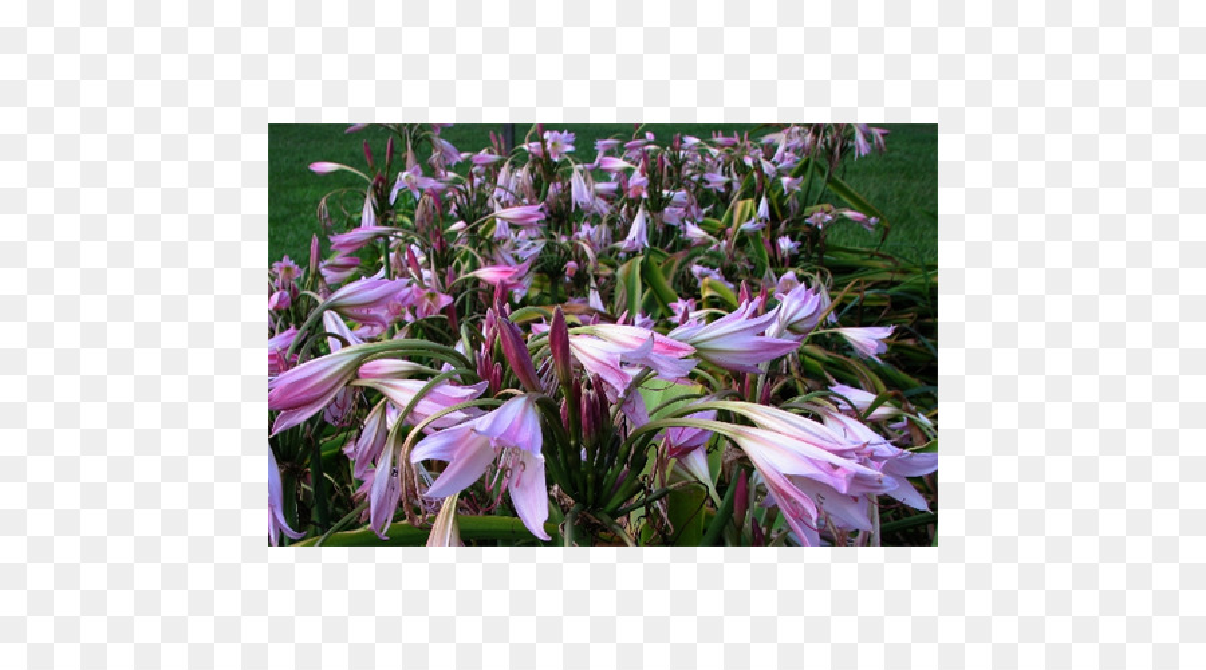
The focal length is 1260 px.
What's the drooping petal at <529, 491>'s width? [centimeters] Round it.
Approx. 3 cm
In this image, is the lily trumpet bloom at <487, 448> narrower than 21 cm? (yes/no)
Yes
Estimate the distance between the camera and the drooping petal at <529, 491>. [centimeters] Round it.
Approx. 97 cm
